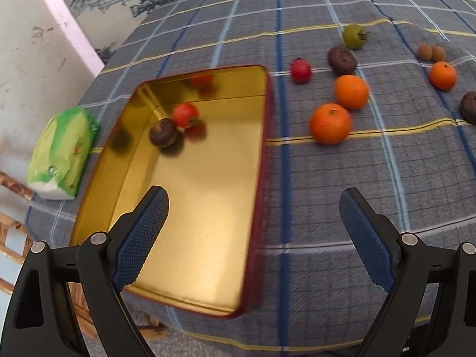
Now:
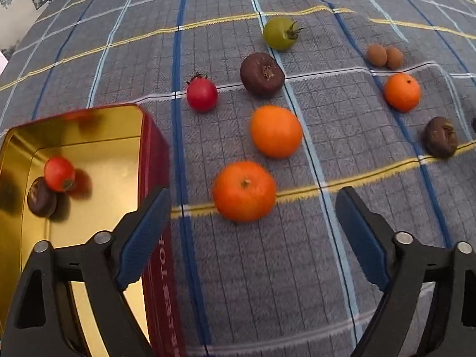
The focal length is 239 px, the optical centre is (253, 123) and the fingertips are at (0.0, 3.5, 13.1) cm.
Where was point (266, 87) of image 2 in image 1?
[345, 67]
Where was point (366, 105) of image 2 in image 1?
[415, 83]
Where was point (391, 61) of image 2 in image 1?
[435, 56]
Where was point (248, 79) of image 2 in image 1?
[332, 62]
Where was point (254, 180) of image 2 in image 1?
[338, 110]
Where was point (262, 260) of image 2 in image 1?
[339, 175]
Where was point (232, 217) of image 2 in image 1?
[320, 138]
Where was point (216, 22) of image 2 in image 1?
[306, 29]
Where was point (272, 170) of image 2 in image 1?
[349, 114]
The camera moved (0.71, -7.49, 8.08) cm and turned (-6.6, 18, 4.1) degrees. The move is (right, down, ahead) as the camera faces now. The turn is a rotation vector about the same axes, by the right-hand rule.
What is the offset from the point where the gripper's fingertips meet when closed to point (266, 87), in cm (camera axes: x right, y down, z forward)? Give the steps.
Same point in image 1: (345, 67)
Lens distortion: too large to triangulate
Estimated depth ≈ 19.7 cm
Right of the camera = (x - centre x) × depth / focal length = (266 - 253) × 19.7 / 239 = 1.1 cm
Down from the camera = (y - centre y) × depth / focal length = (87 - 123) × 19.7 / 239 = -3.0 cm
From the fingertips = (right, down, depth) - fingertips = (1.1, -3.0, 19.7) - (0.0, 3.5, 13.1) = (1.1, -6.5, 6.6) cm
Would the fingertips close on that exact spot? no
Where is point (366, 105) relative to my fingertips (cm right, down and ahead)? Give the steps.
Same point in image 1: (415, 83)
Lens distortion: too large to triangulate
Estimated depth ≈ 20.4 cm
Right of the camera ≈ 10.5 cm
Down from the camera ≈ -1.7 cm
From the fingertips = (right, down, depth) - fingertips = (10.5, -1.7, 20.4) - (0.0, 3.5, 13.1) = (10.5, -5.2, 7.3) cm
Would the fingertips close on that exact spot? no
